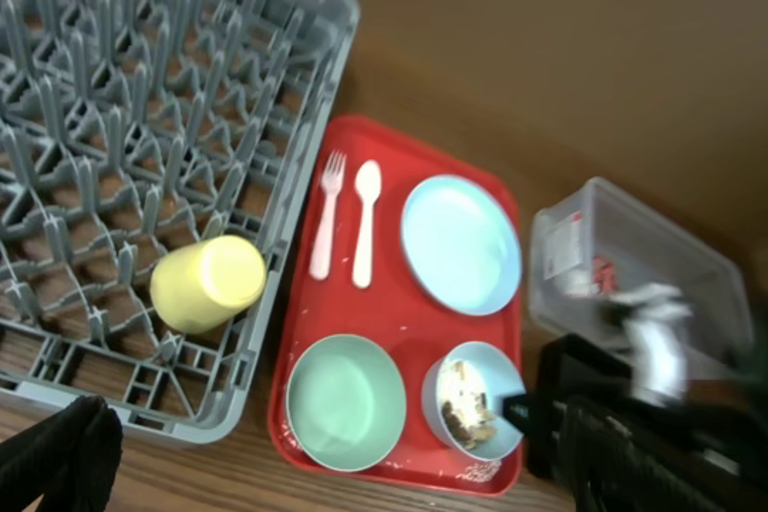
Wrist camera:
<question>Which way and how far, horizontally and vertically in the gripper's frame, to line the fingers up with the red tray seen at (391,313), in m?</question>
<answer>Shift 0.057 m right and 0.211 m down.</answer>
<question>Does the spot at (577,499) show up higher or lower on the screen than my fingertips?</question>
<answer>The spot at (577,499) is lower in the photo.</answer>
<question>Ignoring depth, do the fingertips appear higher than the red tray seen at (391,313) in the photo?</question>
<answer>No.</answer>
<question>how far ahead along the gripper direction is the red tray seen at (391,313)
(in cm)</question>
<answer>36.4 cm.</answer>
